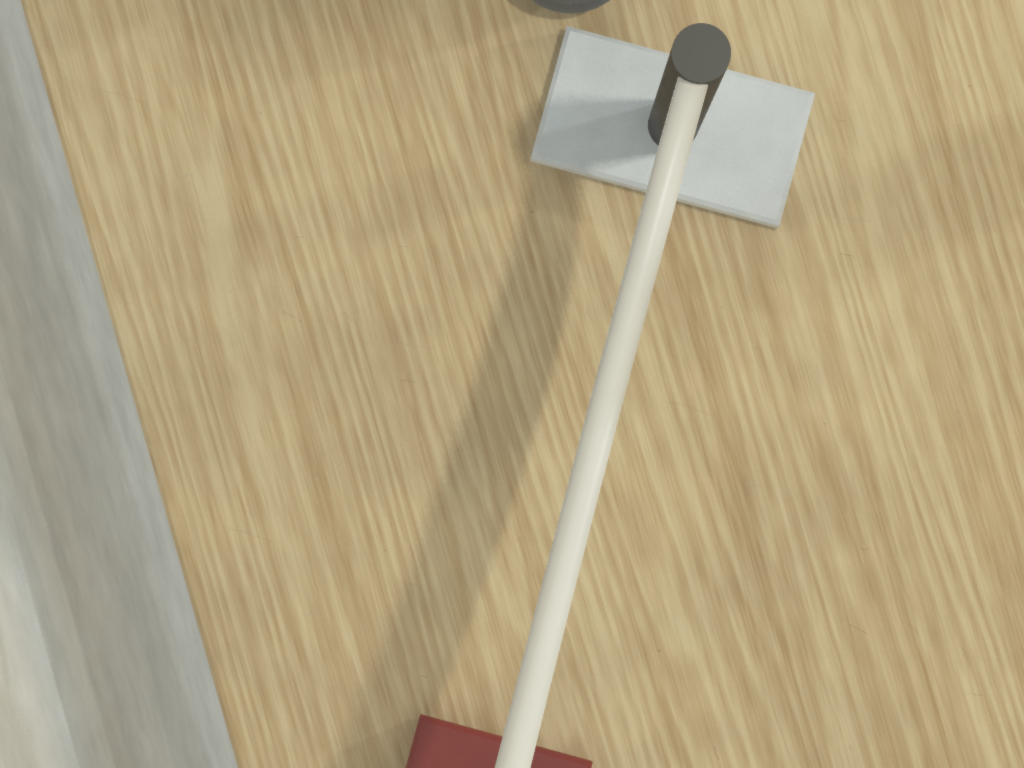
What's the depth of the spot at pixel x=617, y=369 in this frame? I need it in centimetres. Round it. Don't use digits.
one hundred twenty-three centimetres

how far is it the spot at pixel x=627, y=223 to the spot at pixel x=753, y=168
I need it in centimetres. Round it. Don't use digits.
six centimetres

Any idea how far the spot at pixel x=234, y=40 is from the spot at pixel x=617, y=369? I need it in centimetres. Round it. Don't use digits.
thirty-two centimetres

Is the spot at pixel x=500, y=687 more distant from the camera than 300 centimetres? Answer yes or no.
no

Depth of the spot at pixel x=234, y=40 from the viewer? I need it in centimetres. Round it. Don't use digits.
one hundred forty-seven centimetres

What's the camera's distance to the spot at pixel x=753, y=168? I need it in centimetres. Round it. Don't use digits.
one hundred forty-five centimetres

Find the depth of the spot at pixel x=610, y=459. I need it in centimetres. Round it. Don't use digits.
one hundred forty-six centimetres

